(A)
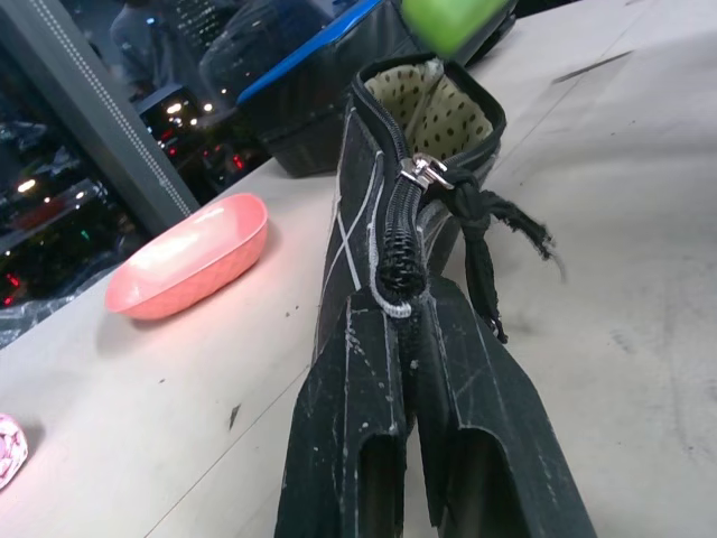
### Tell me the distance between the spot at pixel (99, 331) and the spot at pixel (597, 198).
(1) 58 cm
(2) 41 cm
2

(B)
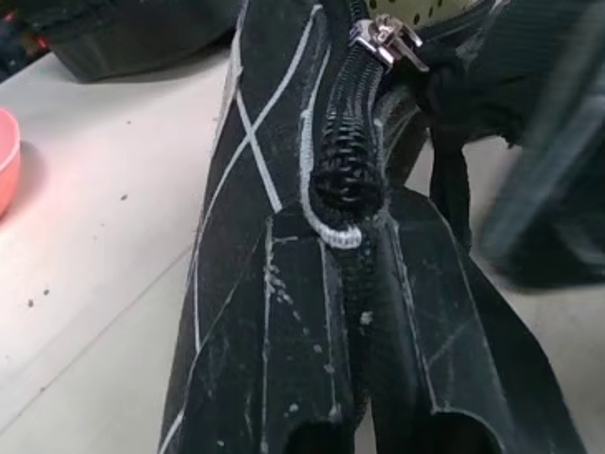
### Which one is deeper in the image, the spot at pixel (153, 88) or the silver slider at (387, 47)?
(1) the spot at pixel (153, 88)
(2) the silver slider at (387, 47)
1

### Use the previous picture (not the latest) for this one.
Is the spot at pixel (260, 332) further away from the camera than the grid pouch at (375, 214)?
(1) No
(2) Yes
2

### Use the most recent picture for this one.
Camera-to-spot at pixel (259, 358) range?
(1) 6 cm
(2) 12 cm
1

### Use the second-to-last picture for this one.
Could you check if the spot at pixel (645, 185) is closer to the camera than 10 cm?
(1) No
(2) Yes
1

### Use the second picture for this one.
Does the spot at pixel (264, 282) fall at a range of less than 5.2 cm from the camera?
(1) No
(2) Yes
1

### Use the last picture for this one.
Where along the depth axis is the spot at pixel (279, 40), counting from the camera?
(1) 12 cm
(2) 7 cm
1

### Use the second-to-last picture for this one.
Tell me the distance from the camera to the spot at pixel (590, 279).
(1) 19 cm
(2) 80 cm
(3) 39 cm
1

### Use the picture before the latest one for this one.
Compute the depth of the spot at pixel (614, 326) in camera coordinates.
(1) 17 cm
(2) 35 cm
1

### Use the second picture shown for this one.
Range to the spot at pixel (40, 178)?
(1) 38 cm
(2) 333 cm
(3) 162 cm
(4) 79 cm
1

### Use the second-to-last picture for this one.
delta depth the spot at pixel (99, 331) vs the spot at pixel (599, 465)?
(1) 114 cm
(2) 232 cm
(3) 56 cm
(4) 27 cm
4

